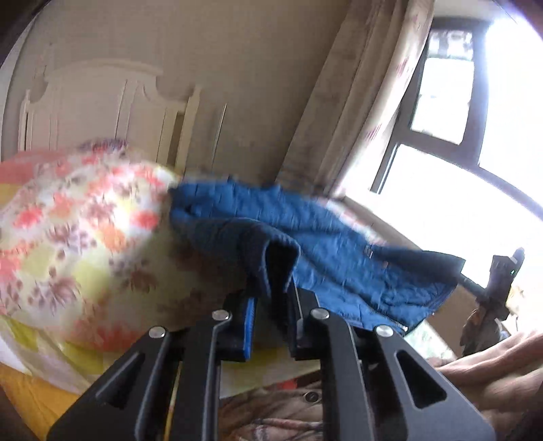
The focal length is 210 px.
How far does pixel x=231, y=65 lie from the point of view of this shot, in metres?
1.054 m
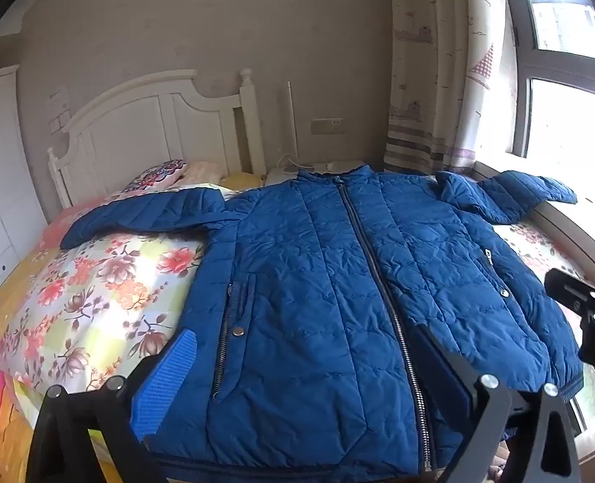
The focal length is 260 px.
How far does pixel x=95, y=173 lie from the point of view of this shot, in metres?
1.217 m
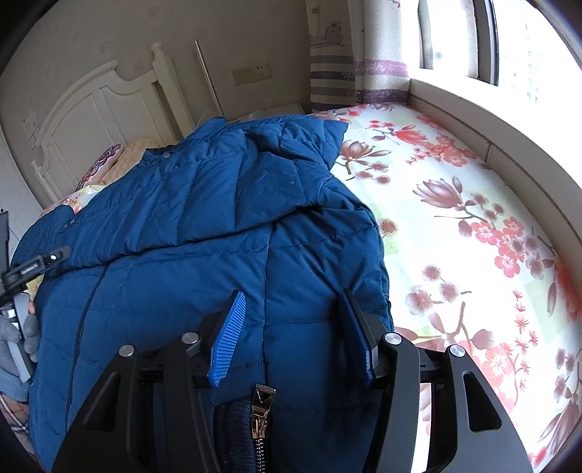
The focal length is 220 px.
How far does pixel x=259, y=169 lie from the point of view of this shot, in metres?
0.189 m
